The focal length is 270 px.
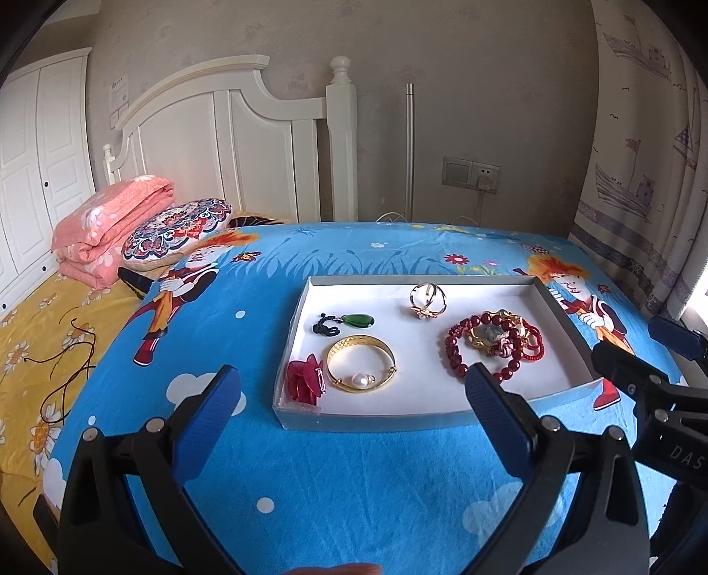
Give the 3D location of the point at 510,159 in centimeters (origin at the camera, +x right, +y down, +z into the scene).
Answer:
(47.3, -39.5, 65.3)

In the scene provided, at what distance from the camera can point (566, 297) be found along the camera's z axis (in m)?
0.32

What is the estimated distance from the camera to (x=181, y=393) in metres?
0.21

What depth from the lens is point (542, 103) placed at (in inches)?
20.24

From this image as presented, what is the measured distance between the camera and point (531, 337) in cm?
25.2

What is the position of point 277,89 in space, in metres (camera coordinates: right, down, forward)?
(-0.255, -0.678, 0.706)

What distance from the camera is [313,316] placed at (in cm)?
28.9

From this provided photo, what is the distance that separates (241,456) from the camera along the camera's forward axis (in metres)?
0.17

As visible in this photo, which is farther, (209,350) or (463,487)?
(209,350)

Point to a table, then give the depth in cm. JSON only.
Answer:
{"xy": [354, 478], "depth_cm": 15.9}

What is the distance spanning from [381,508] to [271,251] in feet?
1.27

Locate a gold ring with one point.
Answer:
(427, 300)

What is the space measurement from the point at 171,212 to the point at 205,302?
63.4cm

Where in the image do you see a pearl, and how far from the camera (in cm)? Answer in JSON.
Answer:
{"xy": [360, 380], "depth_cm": 22.2}

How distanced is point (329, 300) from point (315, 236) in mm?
192

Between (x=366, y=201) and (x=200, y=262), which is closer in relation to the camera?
(x=200, y=262)

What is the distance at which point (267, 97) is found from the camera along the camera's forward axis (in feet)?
2.26

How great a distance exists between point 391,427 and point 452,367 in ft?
0.29

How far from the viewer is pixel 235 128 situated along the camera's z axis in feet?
2.53

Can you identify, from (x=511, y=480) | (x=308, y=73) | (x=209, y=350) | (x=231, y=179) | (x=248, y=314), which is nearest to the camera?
(x=511, y=480)

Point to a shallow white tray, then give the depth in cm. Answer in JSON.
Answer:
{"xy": [571, 327], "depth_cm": 22.8}
